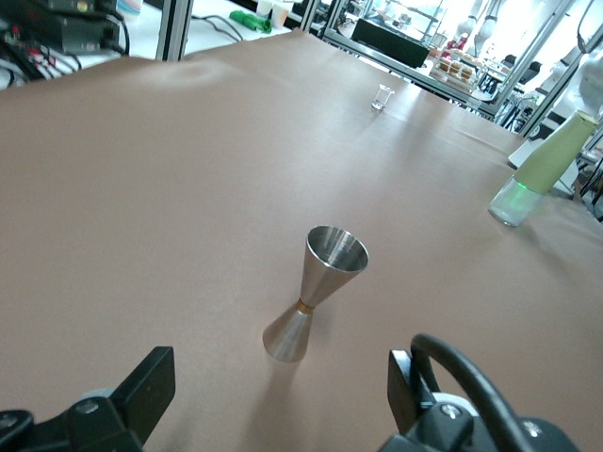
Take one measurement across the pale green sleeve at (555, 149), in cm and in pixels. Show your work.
True size ≈ 5.9 cm
Opposite edges: (546, 141), (570, 163)
Size in pixels = √((570 - 546)² + (163 - 141)²) = 33 px
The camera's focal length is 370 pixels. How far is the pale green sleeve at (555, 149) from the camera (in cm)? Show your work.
Distance = focal length × true size / size in pixels = 370 × 5.9 / 33 = 66.2 cm
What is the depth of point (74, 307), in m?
0.277
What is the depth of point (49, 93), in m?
0.498
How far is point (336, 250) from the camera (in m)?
0.277
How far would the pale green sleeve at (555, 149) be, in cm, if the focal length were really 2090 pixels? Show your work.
Distance = focal length × true size / size in pixels = 2090 × 5.9 / 33 = 373.7 cm
